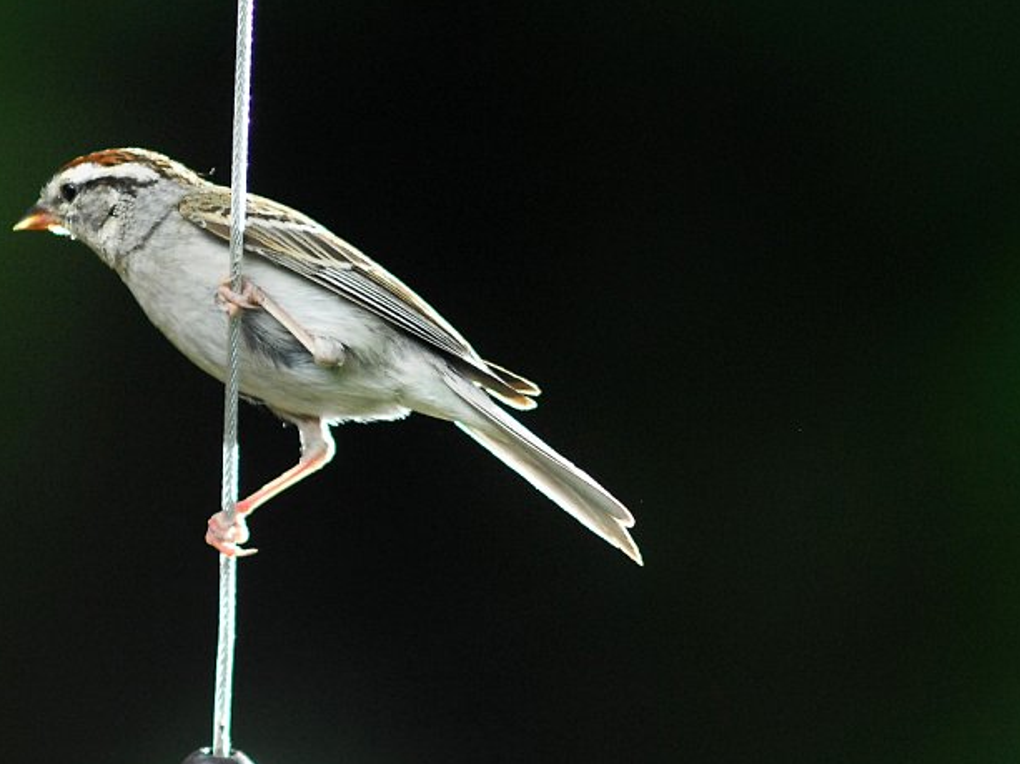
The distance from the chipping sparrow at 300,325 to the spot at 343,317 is 1.4 centimeters.
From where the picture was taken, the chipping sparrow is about 47.1 centimeters away.
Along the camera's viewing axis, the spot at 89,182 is 49.9 centimeters out.
